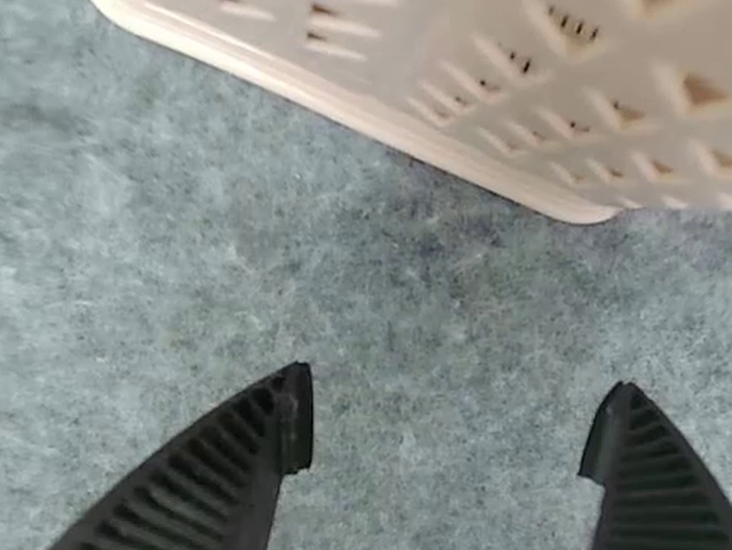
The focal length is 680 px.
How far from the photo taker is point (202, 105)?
0.523 ft

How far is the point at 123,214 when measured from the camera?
0.16 metres

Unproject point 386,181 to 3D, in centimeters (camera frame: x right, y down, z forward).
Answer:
(0.5, -2.3, 16.5)

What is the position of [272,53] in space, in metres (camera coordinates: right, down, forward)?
(-0.019, -0.045, 0.140)

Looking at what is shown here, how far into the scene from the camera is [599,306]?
0.568ft

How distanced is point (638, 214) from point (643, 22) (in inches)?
4.58

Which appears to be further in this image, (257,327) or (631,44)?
(257,327)

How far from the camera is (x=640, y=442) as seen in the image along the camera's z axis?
0.354 feet

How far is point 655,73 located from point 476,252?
96 millimetres

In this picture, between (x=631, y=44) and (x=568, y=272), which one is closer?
(x=631, y=44)

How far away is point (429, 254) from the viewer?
0.550ft

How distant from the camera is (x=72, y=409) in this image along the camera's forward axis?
0.526 ft

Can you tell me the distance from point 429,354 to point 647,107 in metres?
0.10

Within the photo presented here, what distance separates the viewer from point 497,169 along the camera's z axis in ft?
0.53

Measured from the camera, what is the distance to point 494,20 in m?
0.08

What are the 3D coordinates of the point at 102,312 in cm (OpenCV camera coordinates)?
(-6.1, 0.9, 16.0)

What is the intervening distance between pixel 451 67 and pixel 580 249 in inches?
3.32

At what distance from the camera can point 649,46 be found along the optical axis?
6.9 centimetres

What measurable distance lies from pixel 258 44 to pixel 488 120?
0.05 m

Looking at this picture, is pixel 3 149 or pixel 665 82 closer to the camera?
pixel 665 82

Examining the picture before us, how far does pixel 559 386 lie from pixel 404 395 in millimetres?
40
